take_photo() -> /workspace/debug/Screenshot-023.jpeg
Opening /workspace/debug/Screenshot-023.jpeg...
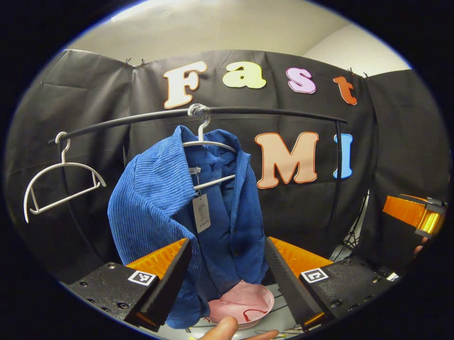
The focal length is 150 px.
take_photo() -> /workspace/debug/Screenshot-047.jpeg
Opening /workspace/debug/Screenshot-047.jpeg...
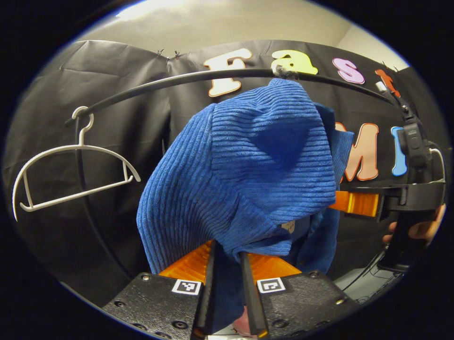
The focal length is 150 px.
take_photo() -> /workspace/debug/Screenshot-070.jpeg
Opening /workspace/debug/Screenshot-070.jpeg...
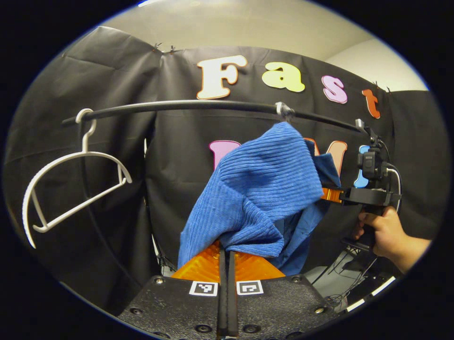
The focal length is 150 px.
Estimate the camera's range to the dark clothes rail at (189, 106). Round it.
0.21 meters
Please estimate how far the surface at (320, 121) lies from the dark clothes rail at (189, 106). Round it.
0.28 meters
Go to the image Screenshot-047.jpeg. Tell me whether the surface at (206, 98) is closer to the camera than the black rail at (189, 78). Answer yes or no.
no
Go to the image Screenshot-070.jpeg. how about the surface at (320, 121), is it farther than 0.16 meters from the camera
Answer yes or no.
yes
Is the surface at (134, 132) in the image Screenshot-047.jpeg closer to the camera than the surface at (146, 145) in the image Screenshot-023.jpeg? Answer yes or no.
yes
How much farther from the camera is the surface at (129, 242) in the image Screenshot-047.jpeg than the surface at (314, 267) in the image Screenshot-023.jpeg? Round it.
0.41 meters
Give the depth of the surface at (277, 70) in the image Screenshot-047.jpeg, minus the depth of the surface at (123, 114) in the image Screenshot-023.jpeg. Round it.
-0.49 meters
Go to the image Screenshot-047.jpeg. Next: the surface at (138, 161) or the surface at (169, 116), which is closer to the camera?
the surface at (138, 161)
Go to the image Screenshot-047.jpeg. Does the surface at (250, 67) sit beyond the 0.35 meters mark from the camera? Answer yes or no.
yes
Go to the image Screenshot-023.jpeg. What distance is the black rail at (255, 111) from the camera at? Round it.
0.32 meters
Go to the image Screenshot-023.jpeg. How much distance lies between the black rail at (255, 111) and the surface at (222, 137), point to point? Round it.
0.10 meters
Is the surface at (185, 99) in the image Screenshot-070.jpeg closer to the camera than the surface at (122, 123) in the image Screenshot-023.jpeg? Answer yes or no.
no
